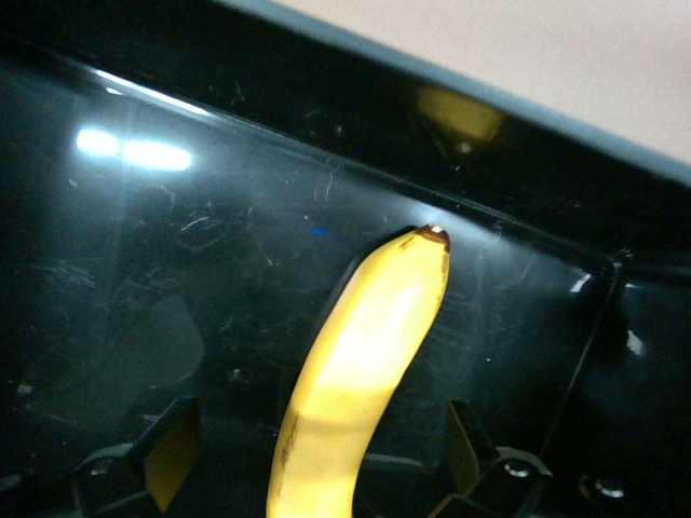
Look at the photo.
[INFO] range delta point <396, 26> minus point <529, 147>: 0.072 meters.
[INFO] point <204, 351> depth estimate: 0.188 meters.
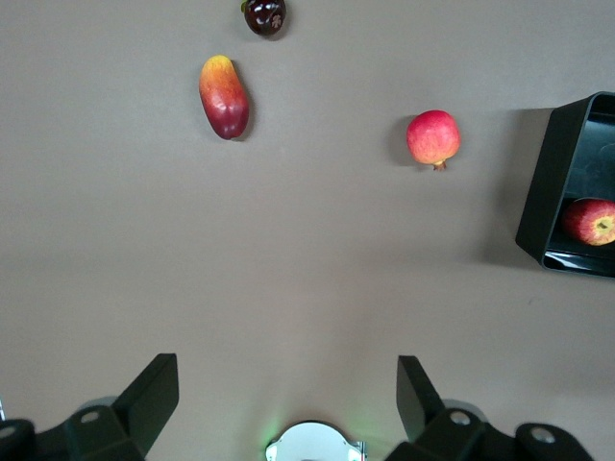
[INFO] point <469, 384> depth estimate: 0.691 meters.
